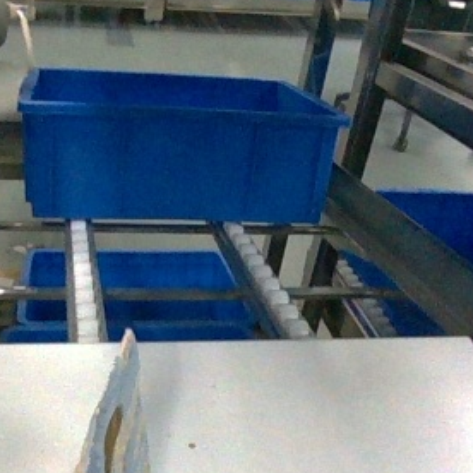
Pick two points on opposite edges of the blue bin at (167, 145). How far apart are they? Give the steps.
Physical span ≈ 45.2 cm
Endpoints: (24, 143), (332, 149)
Span in the image = √((332 − 24)² + (149 − 143)²) = 308 px
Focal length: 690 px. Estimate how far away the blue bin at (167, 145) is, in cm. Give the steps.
Depth = focal length × physical span ÷ span in the image = 690 × 45.2 ÷ 308 = 101.3 cm
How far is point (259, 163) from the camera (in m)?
1.020
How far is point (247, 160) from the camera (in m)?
1.013
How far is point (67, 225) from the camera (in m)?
0.998
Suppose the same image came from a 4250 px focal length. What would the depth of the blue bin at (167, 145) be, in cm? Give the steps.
Depth = focal length × physical span ÷ span in the image = 4250 × 45.2 ÷ 308 = 623.7 cm
